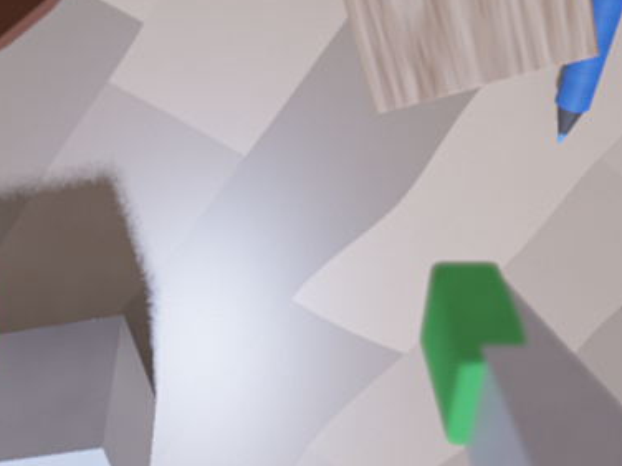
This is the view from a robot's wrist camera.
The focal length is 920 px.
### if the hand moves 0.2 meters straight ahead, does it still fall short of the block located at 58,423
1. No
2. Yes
1

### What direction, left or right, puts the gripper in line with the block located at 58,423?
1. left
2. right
1

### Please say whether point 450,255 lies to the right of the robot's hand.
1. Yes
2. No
1

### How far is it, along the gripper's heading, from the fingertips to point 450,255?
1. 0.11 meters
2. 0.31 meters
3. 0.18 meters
3

